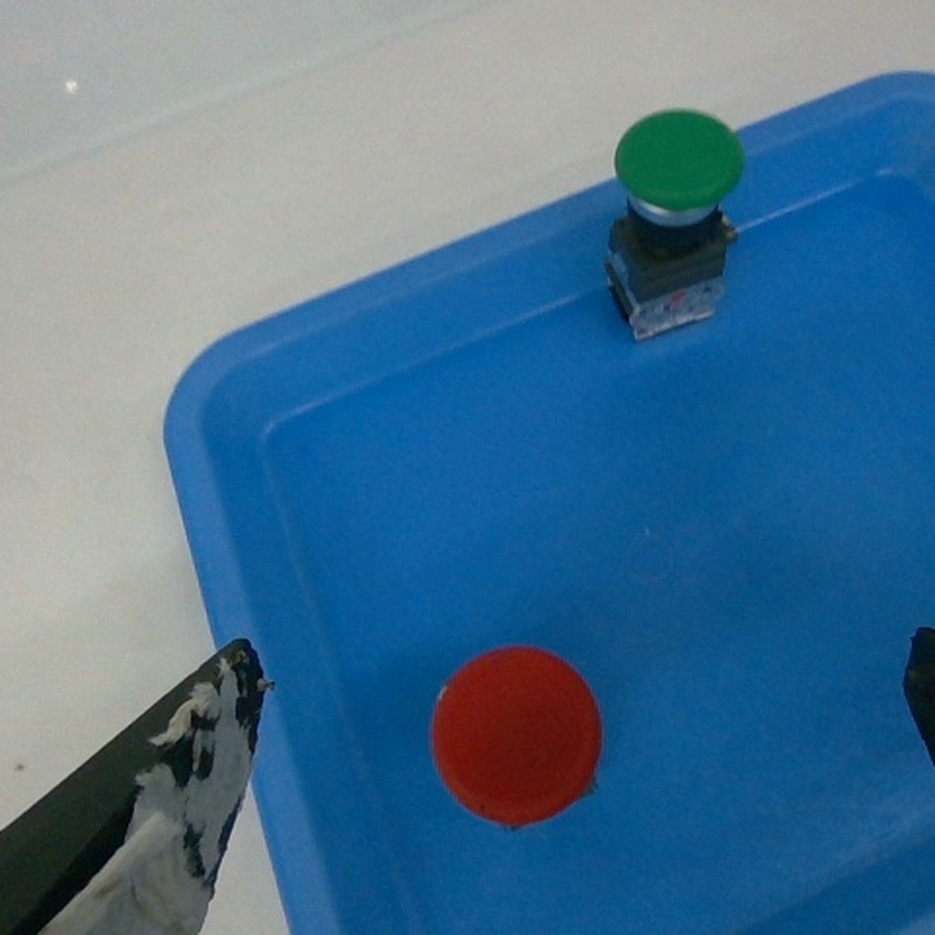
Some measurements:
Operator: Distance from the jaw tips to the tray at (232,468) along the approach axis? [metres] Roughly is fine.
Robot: 0.16
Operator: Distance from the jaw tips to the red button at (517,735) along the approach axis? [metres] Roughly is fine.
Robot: 0.05
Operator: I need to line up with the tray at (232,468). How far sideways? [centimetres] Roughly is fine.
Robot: left by 11
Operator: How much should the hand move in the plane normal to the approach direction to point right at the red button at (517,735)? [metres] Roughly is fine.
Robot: left by 0.01 / down by 0.07
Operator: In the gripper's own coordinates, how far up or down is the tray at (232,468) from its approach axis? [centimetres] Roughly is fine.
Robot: down by 6
